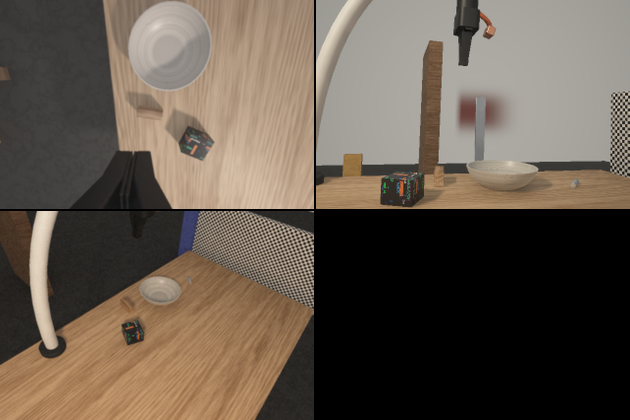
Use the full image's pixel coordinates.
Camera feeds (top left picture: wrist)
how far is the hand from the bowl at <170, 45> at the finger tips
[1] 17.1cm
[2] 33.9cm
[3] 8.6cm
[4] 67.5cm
[2]
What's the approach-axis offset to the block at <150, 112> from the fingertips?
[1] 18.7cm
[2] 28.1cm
[2]
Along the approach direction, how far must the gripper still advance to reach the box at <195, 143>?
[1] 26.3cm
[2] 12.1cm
[1]
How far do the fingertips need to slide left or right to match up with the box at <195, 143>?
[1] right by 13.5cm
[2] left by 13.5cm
[1]
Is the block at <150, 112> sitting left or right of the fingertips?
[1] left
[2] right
[2]
